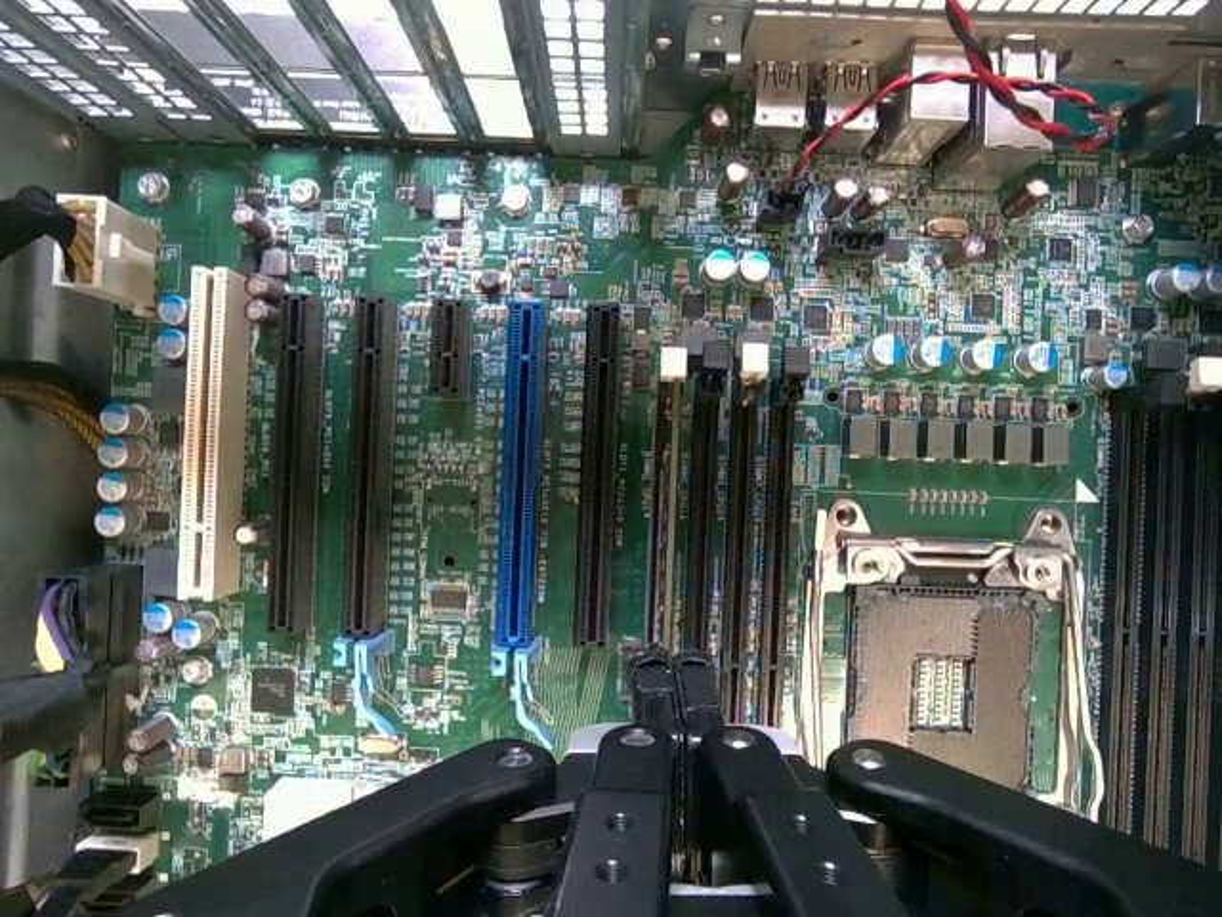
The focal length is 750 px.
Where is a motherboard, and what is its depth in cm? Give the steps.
Pixel: (506, 421)
Edges: (101, 515), (1106, 467)
Apparent size = sqrt((1106 - 101)^2 + (515 - 467)^2) = 1006 px
Real size: about 26.9 cm
Depth = focal length * real size / apparent size = 750 * 26.9 / 1006 = 20.1 cm
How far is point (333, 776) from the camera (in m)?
0.20
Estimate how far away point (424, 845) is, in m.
0.09
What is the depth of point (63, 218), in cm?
16.2
